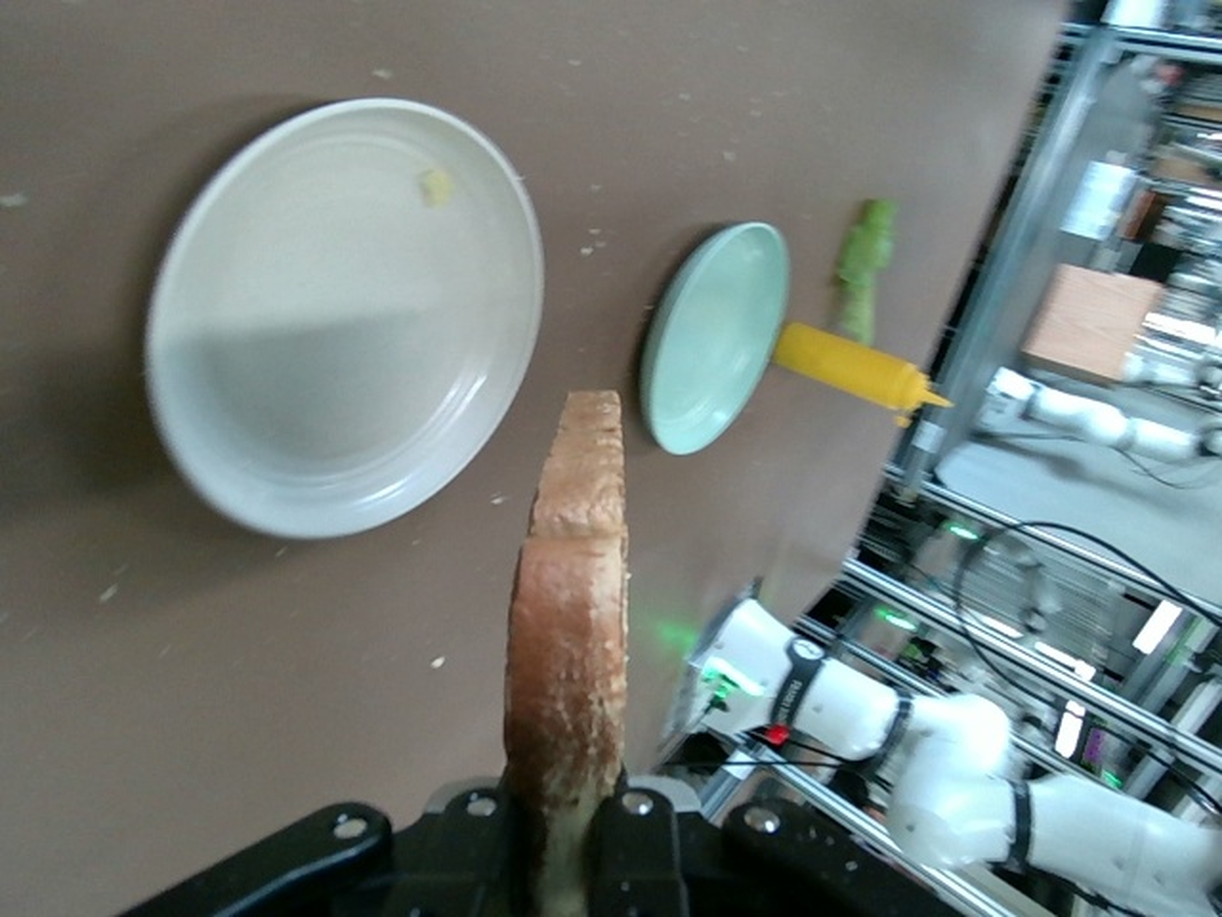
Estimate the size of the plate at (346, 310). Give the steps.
Physical size ~ 19.9 cm
Edges: (241, 523), (446, 113)
Size in pixels = sqrt((446 - 241)**2 + (523 - 113)**2) = 458 px
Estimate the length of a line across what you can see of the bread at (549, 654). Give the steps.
Physical size ~ 1.9 cm
Edges: (508, 654), (625, 654)
Size in pixels = 625 - 508 = 117 px
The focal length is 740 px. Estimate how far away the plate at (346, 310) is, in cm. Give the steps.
Depth = focal length * physical size / size in pixels = 740 * 19.9 / 458 = 32.2 cm
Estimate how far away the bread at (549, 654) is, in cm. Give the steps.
Depth = focal length * physical size / size in pixels = 740 * 1.9 / 117 = 12.0 cm
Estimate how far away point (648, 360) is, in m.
0.56
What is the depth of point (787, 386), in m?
0.87
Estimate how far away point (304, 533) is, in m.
0.35
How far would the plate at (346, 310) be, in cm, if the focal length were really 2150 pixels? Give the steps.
Depth = focal length * physical size / size in pixels = 2150 * 19.9 / 458 = 93.4 cm
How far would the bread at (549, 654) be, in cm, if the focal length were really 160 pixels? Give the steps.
Depth = focal length * physical size / size in pixels = 160 * 1.9 / 117 = 2.6 cm
